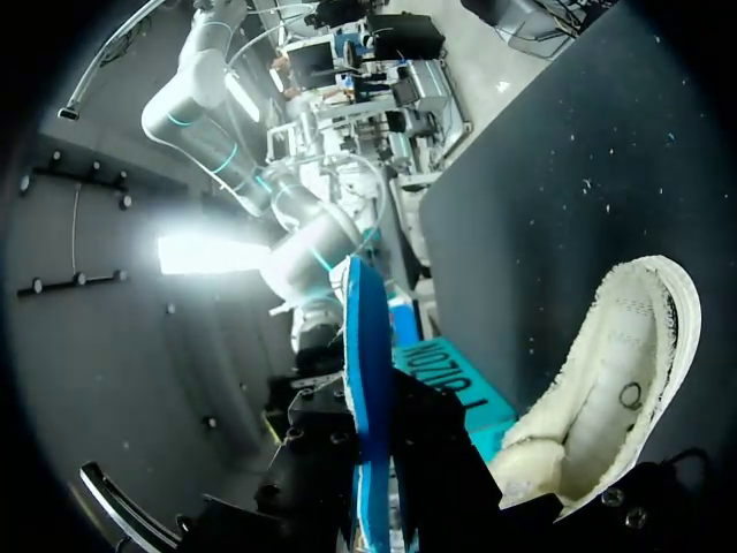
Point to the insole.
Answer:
[365, 380]

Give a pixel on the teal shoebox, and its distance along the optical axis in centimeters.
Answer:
[445,376], 44.9 centimeters

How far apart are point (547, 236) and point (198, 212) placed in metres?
3.661

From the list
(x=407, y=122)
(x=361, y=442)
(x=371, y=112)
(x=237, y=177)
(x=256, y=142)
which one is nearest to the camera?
(x=361, y=442)

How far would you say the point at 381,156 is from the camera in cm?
310.2

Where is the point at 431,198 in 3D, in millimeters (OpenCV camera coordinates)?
(118, -198, 523)

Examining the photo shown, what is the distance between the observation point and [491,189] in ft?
0.866

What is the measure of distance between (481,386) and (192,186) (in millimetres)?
3633

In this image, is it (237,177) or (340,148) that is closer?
(237,177)

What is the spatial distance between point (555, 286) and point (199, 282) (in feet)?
11.064

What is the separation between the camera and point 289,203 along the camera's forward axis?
0.444m

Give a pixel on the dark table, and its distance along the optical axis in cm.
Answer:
(553, 172), 14.9 cm

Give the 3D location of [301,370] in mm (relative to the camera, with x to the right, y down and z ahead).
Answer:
(-87, 95, 251)

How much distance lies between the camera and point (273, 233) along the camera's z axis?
5166 millimetres

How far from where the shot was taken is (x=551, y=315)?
19.8cm

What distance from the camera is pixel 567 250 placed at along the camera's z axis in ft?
0.524

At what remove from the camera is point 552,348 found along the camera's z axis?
198 millimetres

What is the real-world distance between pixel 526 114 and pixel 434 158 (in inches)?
88.42

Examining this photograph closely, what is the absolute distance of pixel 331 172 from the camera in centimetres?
194.2

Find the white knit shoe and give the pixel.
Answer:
(610,392)

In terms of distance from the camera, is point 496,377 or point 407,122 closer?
point 496,377
